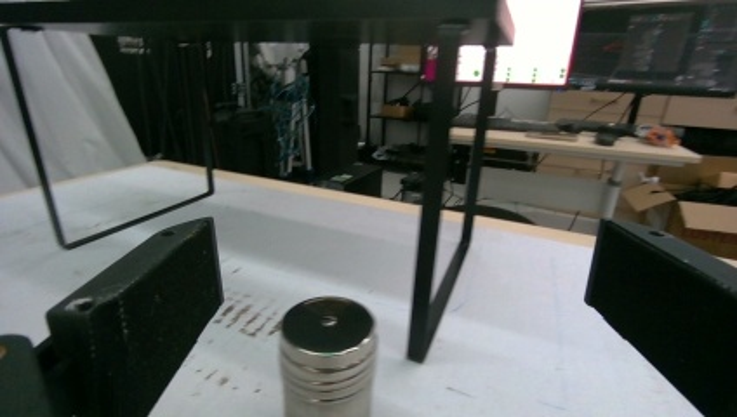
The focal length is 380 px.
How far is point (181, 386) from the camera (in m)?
0.221
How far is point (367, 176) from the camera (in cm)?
190.1
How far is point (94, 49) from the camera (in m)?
1.695
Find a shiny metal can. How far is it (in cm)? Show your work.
Pixel: (329, 334)
Endpoints: (280, 357), (374, 357)
Size in pixels = 374 − 280 = 94 px
Actual size ≈ 3.7 cm
Distance from the camera = focal length × actual size / size in pixels = 380 × 3.7 / 94 = 15.0 cm
